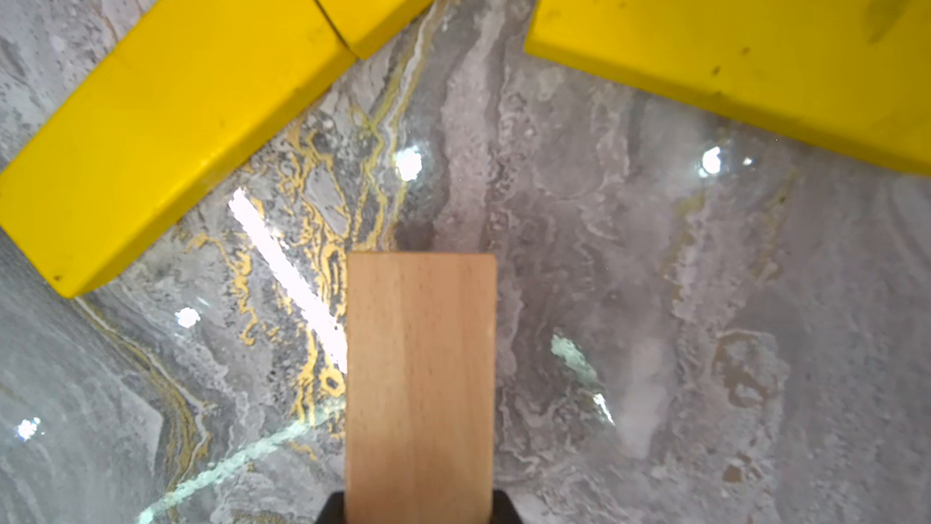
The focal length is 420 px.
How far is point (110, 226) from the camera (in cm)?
9.9
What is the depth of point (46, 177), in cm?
9.7
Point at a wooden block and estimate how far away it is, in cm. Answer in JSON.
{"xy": [419, 298], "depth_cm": 8.3}
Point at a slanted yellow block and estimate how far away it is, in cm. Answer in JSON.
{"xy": [235, 51], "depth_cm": 8.6}
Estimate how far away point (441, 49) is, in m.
0.095
